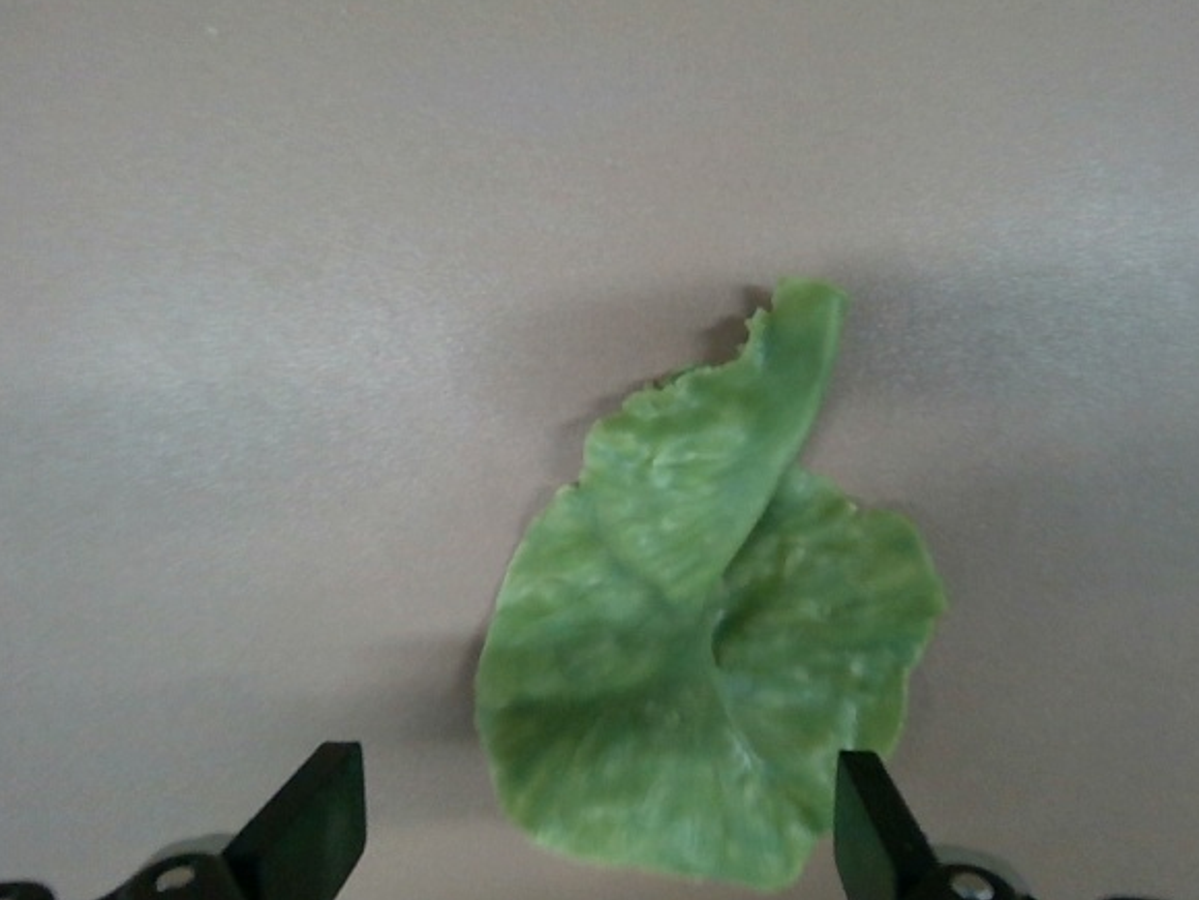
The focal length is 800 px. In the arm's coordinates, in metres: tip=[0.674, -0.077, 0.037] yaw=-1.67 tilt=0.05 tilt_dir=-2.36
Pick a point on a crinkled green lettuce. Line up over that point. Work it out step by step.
Crinkled green lettuce: pixel (708, 642)
Going straight down, the gripper lands at: (604, 728)
Gap right in the picture ≈ 0.026 m
Gap up in the picture ≈ 0.020 m
Picture right, in the arm's axes = (cos(yaw), sin(yaw)) = (cos(-1.67), sin(-1.67)) = (-0.099, -0.995)
Picture up, in the arm's axes = (-sin(yaw), cos(yaw)) = (0.995, -0.099)
Move = gap right × picture right + gap up × picture up = 0.026 × (-0.099, -0.995) + 0.020 × (0.995, -0.099) = (0.017, -0.028) m
New position = tip + move = (0.674, -0.077) + (0.017, -0.028) = (0.691, -0.105) m
Distance to move = √(0.017² + (-0.028)²) = 0.033 m
Lined up to begin with (within 0.02 m)? 0.033 ≥ 0.02, so no
